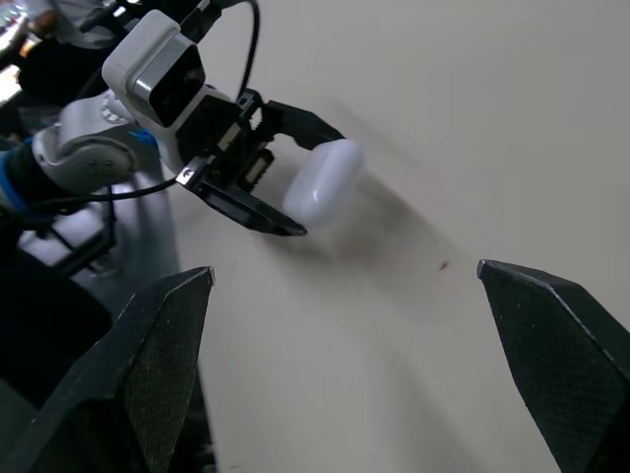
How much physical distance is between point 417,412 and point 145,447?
14.1cm

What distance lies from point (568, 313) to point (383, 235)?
0.604ft

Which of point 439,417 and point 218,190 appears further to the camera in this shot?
point 218,190

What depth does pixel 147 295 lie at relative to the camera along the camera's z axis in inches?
2.97

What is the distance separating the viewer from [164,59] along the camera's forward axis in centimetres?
19.2

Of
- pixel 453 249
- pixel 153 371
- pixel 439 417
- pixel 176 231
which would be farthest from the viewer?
pixel 176 231

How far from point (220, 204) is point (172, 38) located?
91 mm

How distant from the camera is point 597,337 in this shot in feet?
0.203

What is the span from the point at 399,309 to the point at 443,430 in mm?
73

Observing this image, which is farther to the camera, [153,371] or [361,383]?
[361,383]

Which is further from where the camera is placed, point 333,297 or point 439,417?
point 333,297

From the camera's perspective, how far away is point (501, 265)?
0.313 feet

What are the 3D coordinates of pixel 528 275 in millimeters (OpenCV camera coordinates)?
(46, 8, 84)

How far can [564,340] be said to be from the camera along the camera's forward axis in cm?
6.8

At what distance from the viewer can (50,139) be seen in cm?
28.6

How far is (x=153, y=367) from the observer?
6.5 cm

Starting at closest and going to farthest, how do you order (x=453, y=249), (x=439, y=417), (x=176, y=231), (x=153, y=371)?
(x=153, y=371) → (x=439, y=417) → (x=453, y=249) → (x=176, y=231)

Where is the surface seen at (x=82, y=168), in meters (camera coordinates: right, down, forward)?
(-0.181, -0.053, 0.291)

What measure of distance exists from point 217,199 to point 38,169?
0.166 meters

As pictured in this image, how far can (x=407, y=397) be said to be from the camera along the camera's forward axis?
0.183 m

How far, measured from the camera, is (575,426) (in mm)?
66

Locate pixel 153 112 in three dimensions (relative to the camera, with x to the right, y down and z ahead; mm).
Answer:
(-86, -66, 199)
